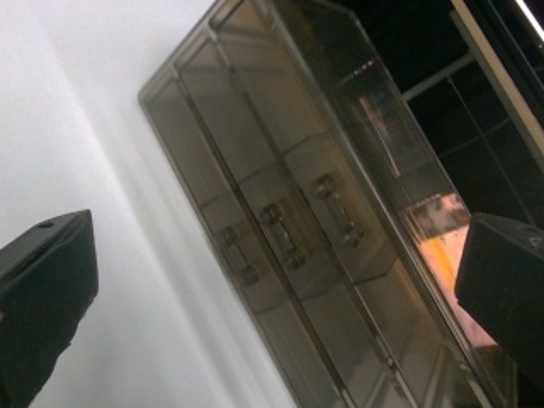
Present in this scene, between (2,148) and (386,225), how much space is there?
0.575 feet

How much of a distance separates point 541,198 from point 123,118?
172.2cm

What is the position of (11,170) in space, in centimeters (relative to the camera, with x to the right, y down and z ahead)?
(-11.7, -1.5, 15.4)

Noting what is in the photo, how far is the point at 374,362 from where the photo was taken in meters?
0.187

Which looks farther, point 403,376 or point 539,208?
point 539,208

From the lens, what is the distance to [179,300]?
0.190 metres

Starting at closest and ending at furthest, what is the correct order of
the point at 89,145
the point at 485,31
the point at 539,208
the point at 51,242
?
the point at 51,242, the point at 89,145, the point at 485,31, the point at 539,208

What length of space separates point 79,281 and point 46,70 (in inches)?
6.43

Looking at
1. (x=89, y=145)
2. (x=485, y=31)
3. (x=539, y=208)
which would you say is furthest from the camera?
(x=539, y=208)

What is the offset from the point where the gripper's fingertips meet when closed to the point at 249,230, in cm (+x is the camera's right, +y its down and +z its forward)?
(-1.1, 0.8, 9.2)

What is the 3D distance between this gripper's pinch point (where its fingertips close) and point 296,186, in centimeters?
7.5

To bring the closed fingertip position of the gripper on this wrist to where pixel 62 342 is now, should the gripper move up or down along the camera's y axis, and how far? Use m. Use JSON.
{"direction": "down", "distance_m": 0.021}

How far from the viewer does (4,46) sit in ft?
0.573

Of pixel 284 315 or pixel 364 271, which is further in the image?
pixel 284 315

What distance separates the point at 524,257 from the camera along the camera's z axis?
0.076m

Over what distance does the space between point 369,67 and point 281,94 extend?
0.122 metres

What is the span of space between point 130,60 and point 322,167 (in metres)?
0.151

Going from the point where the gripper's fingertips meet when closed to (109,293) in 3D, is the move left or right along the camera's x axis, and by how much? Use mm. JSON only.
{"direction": "left", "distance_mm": 74}

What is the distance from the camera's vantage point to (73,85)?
19.6cm

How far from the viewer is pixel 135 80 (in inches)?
9.04

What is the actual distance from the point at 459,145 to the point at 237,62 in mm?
1649

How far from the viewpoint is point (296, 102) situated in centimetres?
17.5

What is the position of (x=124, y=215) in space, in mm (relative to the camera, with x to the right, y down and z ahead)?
(-77, 6, 187)

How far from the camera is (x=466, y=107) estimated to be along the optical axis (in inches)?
60.73

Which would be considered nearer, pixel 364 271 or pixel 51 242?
pixel 51 242

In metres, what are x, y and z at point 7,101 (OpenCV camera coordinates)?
(-0.127, -0.050, 0.165)

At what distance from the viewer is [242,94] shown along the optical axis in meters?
0.187
